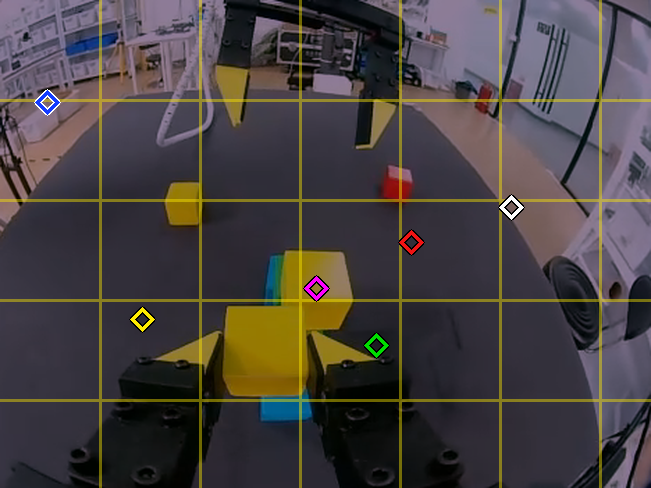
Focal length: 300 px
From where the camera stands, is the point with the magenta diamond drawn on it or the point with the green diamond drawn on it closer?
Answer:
It's the point with the magenta diamond drawn on it.
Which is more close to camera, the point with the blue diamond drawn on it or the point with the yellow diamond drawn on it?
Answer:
The point with the yellow diamond drawn on it is nearer.
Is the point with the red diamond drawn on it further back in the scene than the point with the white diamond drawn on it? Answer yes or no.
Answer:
no
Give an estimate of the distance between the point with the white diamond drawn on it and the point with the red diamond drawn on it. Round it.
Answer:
The distance is about 83 in.
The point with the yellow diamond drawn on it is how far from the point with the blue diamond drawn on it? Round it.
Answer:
About 141 in, straight-line.
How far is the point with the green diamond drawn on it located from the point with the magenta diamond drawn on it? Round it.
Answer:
It comes to 4 in.
